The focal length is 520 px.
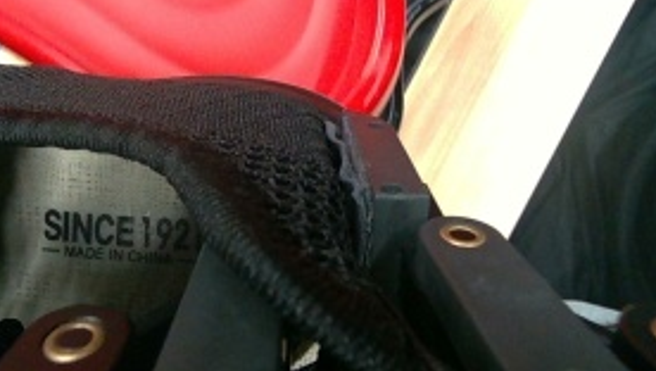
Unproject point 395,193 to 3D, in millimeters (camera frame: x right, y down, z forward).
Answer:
(11, 1, 86)

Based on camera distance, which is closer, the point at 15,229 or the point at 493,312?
the point at 493,312

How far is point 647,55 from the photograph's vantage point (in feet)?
1.807

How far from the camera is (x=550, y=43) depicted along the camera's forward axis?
19.63 inches

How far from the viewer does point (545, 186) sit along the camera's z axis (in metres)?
0.569

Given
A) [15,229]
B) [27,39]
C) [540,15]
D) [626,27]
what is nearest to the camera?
[15,229]

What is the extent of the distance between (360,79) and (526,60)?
1.151 ft

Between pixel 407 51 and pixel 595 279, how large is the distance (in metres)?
0.302

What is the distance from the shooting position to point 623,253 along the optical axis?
517 mm

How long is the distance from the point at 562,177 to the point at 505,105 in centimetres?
12.0

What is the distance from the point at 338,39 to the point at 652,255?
0.420 m

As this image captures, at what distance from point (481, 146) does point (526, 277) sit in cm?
45.4

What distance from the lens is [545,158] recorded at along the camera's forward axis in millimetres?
500

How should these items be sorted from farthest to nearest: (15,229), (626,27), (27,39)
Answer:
(626,27) → (27,39) → (15,229)

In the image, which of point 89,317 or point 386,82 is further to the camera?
point 386,82

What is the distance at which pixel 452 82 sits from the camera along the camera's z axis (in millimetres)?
511

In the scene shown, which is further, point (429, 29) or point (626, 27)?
point (626, 27)

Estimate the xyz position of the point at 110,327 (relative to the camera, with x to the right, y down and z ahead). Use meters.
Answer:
(-0.028, 0.018, 0.065)

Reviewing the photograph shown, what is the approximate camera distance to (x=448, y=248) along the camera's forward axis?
0.079 m

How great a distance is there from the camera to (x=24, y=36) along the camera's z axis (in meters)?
0.180

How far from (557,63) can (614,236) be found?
17.9 cm

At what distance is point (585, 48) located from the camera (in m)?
0.494

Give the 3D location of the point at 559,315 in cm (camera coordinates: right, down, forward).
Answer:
(2.8, 1.6, 6.6)
